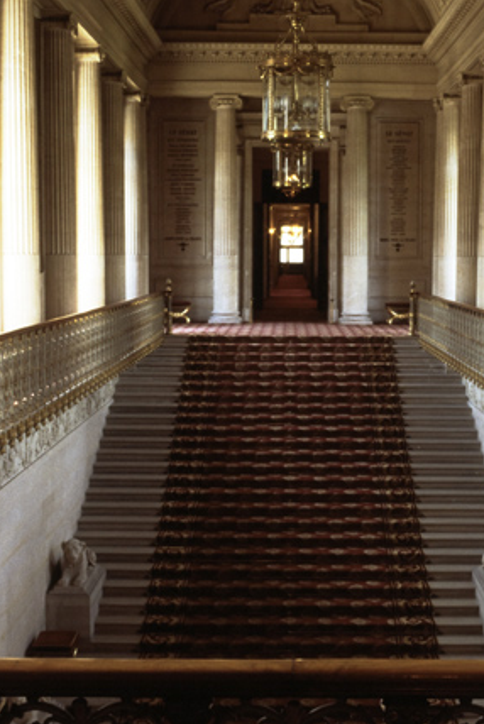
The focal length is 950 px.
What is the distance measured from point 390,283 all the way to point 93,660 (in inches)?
885

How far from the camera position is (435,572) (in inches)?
457

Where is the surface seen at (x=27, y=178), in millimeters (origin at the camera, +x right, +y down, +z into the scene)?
(-3009, -2590, 13692)

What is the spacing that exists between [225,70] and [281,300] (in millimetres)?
12684

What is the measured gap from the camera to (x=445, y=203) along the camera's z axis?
73.6 feet

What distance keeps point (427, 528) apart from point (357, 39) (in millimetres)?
14687

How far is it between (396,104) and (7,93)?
12.8 m

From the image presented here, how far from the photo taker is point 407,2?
23106 mm

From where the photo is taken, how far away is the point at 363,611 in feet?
35.6

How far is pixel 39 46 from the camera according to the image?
15.0 meters

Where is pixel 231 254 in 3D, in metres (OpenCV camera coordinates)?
(-0.26, -2.67, 23.73)

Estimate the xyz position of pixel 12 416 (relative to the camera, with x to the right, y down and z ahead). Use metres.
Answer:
(-2.20, 0.53, 9.35)

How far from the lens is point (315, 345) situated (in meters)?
17.3

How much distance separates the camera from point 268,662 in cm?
217

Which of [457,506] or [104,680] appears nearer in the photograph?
[104,680]

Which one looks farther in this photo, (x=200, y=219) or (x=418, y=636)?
(x=200, y=219)

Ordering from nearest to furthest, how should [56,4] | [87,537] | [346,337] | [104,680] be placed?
[104,680], [87,537], [56,4], [346,337]

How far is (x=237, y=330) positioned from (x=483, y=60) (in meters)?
7.99

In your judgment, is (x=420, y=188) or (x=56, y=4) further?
(x=420, y=188)

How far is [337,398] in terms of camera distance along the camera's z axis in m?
15.2

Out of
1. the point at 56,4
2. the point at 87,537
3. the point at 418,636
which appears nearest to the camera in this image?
the point at 418,636

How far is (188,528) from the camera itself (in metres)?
12.4

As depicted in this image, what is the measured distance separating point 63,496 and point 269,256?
81.3 feet
